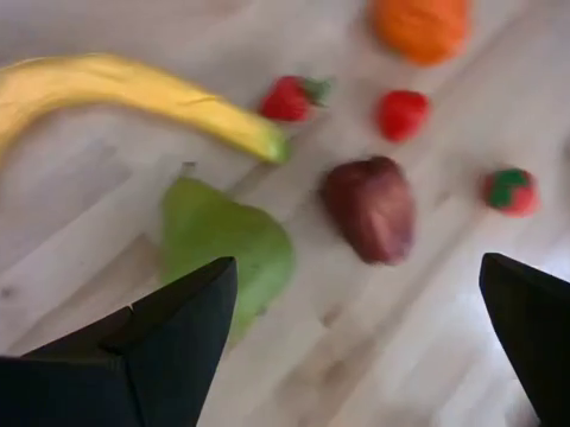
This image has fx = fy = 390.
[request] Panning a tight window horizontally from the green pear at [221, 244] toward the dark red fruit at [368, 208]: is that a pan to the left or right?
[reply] Right
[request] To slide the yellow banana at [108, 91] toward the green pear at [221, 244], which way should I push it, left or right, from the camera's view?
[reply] Right
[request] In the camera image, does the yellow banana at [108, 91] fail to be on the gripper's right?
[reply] Yes
